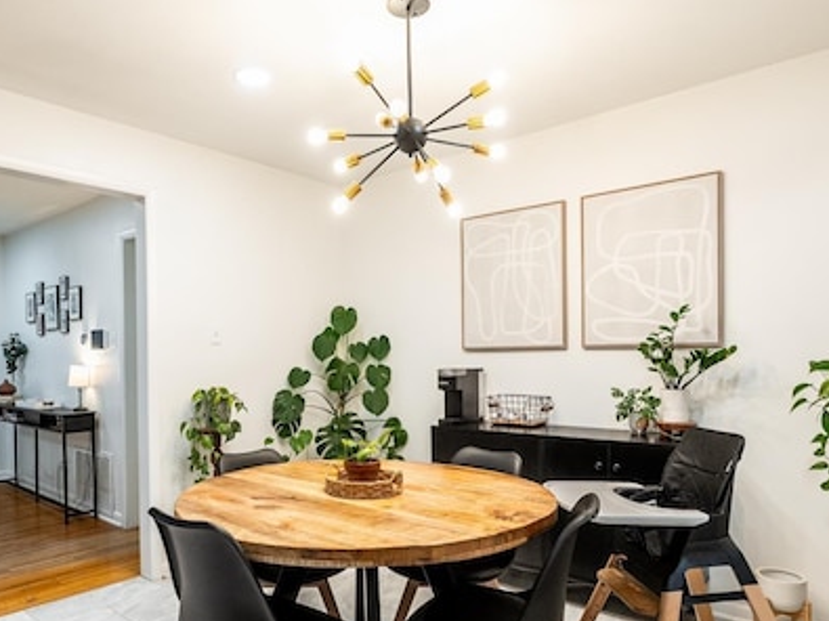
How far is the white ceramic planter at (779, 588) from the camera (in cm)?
252.0
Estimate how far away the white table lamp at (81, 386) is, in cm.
476.0
